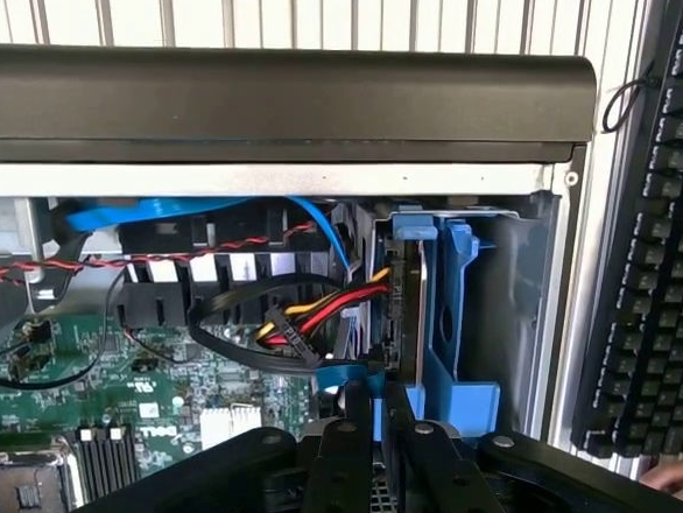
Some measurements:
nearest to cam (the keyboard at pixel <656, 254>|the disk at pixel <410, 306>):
The disk
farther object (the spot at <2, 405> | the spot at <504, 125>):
The spot at <2, 405>
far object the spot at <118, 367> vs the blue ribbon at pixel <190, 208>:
The spot at <118, 367>
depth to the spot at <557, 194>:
16.9 cm
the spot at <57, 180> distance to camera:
15.4 cm
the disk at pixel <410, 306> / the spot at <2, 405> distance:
32.1 cm
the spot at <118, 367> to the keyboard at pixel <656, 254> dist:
39.7 cm
